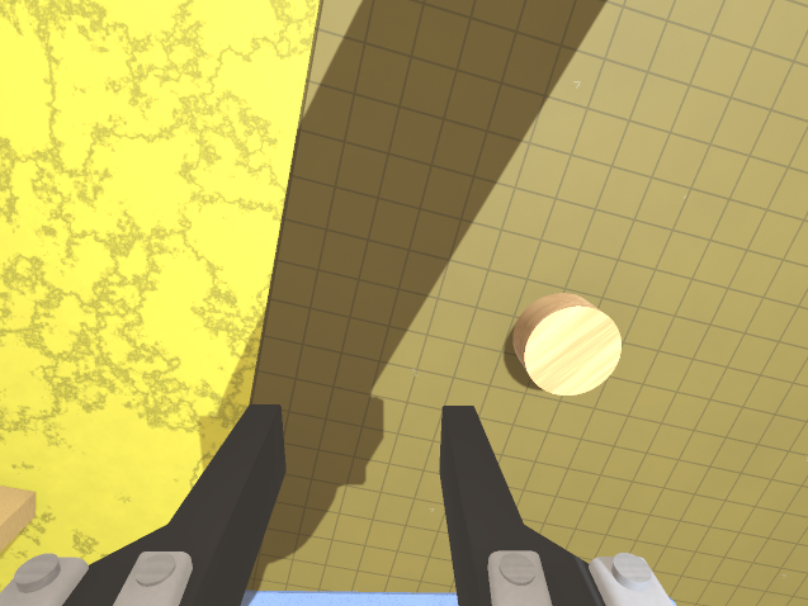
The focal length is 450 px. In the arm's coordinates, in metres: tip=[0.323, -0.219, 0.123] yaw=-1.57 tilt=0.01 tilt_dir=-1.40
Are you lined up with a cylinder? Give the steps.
Cylinder: pixel (566, 344)
Where the gripper would land: (375, 293)
Offset right in the picture: about 0.087 m
Offset up in the picture: about -0.017 m
Picture right, in the arm's axes = (cos(yaw), sin(yaw)) = (cos(-1.57), sin(-1.57)) = (0.001, -1.000)
Picture up, in the arm's axes = (-sin(yaw), cos(yaw)) = (1.000, 0.001)
Move = offset right * picture right + offset up * picture up = 0.087 * (0.001, -1.000) + (-0.017) * (1.000, 0.001) = (-0.017, -0.087) m
New position = tip + move = (0.323, -0.219) + (-0.017, -0.087) = (0.306, -0.306) m
Distance to move = sqrt((-0.017)^2 + (-0.087)^2) = 0.089 m
Lined up (within 0.02 m)? 0.089 >= 0.02, so no
